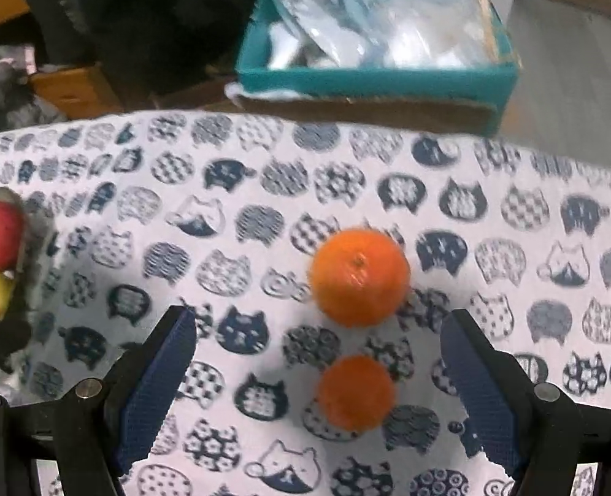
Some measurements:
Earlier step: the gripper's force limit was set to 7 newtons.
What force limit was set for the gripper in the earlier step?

The gripper's force limit was set to 7 newtons.

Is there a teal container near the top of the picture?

Yes, there is.

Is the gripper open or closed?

The gripper is open.

i need the depth for the cat-print tablecloth at pixel column 578, row 260

Around 24.9 cm

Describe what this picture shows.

Two orange fruits, one bigger than the other, lie on a white cloth printed with patterned cats between the jaws of a gripper, with a teal bin behind.

